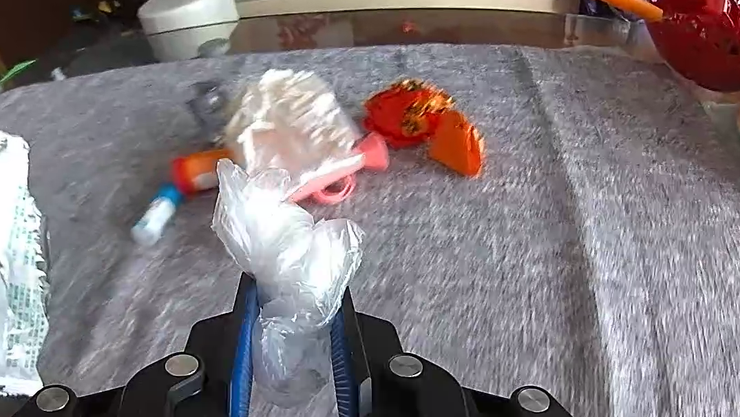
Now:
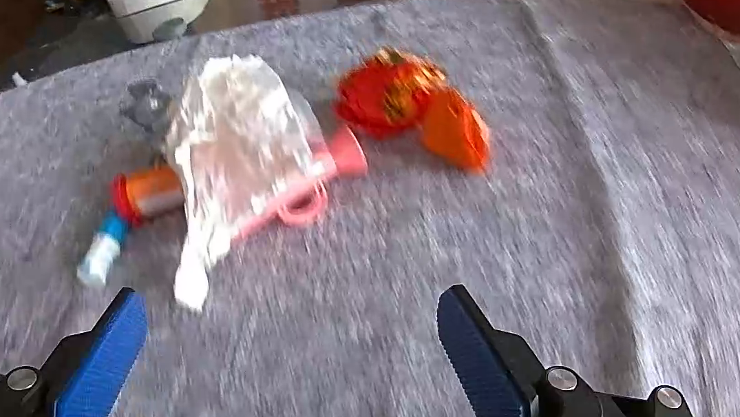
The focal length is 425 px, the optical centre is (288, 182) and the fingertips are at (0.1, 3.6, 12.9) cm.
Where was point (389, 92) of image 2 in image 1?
[408, 111]
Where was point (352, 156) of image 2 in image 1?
[377, 155]
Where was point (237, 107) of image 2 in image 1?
[291, 106]
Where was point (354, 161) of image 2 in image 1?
[378, 159]
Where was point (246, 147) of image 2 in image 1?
[298, 136]
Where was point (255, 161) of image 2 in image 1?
[306, 146]
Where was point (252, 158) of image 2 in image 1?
[303, 144]
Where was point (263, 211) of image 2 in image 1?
[305, 188]
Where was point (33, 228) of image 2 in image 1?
[82, 197]
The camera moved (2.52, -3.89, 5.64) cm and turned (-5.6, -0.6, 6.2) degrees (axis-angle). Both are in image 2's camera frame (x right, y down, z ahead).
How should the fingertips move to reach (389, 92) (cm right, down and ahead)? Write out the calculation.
Match in image 1: (408, 111)
Lens distortion: small
Corrected for the turn = (408, 111) rotated by (5.6, 0.6, -6.2) degrees = (405, 54)
Parallax in y = 54 - 92 = -38 px
Pixels from centre = 54 - 182 = -128 px
Depth = (focal length * move down - pixels from centre * move ahead) / parallax = (425 * (-3.89) - (-128) * 5.64) / (-38) = (-1653.25 - (-721.92)) / (-38) = -931.33 / (-38) = 24.5 cm
Right of the camera: about 6.0 cm
Down from the camera: about -5.3 cm
From the fingertips = (right, down, depth) - fingertips = (6.0, -5.3, 24.5) - (0.1, 3.6, 12.9) = (5.9, -8.9, 11.6) cm
Would the fingertips close on that exact spot? no
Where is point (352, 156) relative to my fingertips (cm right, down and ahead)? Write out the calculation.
Match in image 1: (377, 155)
Lens distortion: small
Corrected for the turn = (377, 155) rotated by (5.6, 0.6, -6.2) degrees = (377, 103)
Parallax in y = 103 - 156 = -53 px
Pixels from centre = 103 - 182 = -79 px
Depth = (focal length * move down - pixels from centre * move ahead) / parallax = (425 * (-3.89) - (-79) * 5.64) / (-53) = (-1653.25 - (-445.56)) / (-53) = -1207.69 / (-53) = 22.8 cm
Right of the camera = (x - centre x) * depth / focal length = (352 - 288) * 22.8 / 425 = 3.4 cm
Down from the camera = (y - centre y) * depth / focal length = (156 - 182) * 22.8 / 425 = -1.4 cm
From the fingertips = (right, down, depth) - fingertips = (3.4, -1.4, 22.8) - (0.1, 3.6, 12.9) = (3.3, -5.0, 9.9) cm
Would the fingertips close on that exact spot? no
